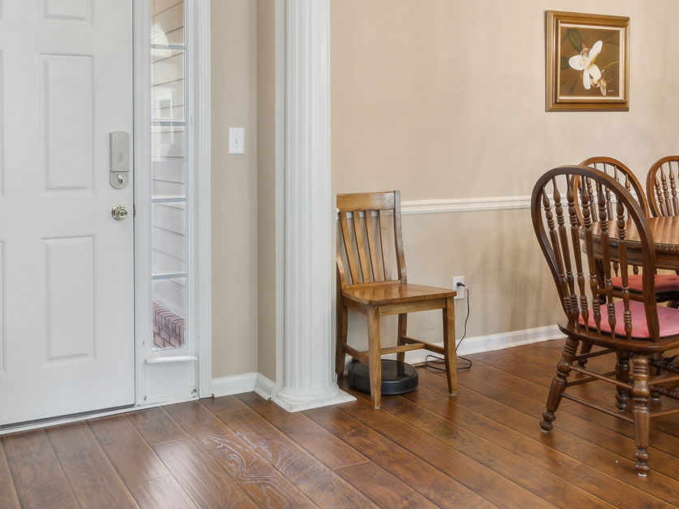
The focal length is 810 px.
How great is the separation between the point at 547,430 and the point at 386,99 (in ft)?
5.77

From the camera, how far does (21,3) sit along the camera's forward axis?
310 centimetres

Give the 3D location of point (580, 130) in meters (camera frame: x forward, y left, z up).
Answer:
(4.69, -1.41, 0.74)

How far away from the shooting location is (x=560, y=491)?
8.88 feet

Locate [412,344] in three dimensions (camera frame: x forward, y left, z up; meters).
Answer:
(3.74, -0.33, -0.40)

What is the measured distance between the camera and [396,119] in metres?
4.07

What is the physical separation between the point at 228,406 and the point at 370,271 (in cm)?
92

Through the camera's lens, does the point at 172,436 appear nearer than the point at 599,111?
Yes

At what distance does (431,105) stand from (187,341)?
1.72m

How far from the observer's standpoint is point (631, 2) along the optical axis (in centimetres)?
481

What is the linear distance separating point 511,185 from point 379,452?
6.50ft

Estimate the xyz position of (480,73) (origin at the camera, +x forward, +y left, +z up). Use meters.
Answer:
(4.30, -0.77, 0.99)

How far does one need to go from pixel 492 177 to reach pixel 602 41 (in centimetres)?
115

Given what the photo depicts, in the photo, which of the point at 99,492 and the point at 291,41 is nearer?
the point at 99,492

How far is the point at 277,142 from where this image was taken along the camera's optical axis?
11.6 ft

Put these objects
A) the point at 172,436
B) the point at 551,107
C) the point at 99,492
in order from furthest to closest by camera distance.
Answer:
the point at 551,107 → the point at 172,436 → the point at 99,492

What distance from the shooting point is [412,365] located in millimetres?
4150

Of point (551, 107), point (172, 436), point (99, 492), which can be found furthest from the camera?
point (551, 107)

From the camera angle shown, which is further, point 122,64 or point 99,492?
point 122,64

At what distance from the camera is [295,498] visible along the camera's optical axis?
8.79 ft

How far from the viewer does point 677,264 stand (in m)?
2.96

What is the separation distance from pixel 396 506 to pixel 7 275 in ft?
5.73

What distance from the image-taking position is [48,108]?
320cm
